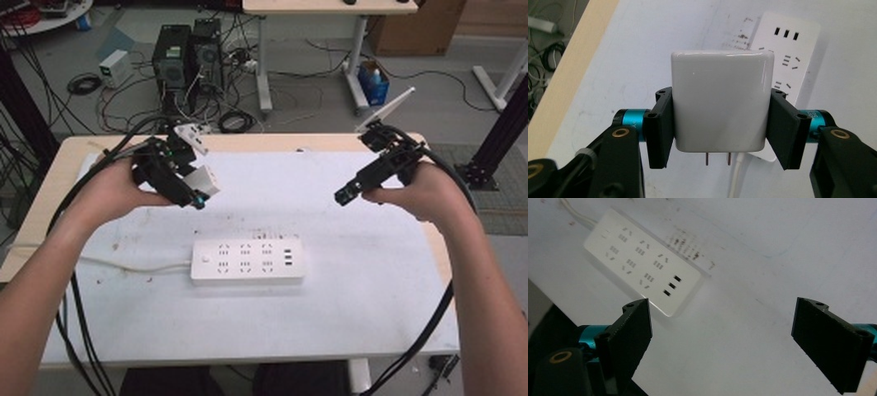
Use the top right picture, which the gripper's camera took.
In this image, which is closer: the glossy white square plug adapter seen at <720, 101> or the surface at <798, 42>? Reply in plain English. Between the glossy white square plug adapter seen at <720, 101> and the surface at <798, 42>, the one more in the foreground is the glossy white square plug adapter seen at <720, 101>.
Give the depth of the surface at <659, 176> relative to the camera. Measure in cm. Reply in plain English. From the viewpoint of this photo, the surface at <659, 176> is 28.9 centimetres away.
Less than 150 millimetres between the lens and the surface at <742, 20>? no
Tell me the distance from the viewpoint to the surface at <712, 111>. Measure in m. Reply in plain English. The surface at <712, 111> appears at a camera distance of 0.089 metres.
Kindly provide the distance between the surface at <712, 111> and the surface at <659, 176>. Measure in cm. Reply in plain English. The direct distance between the surface at <712, 111> and the surface at <659, 176> works out to 24.4 centimetres.
